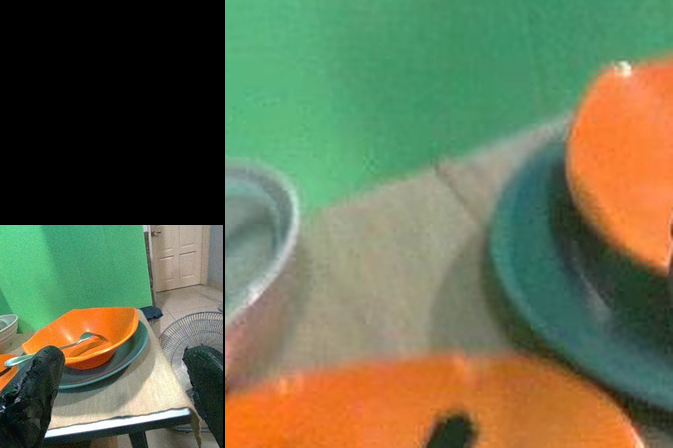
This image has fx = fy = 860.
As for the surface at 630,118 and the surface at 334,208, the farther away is the surface at 334,208.
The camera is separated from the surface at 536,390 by 11.2 inches.
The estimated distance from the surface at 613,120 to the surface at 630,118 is 0.4 inches.
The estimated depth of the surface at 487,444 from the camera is 10.8 inches.
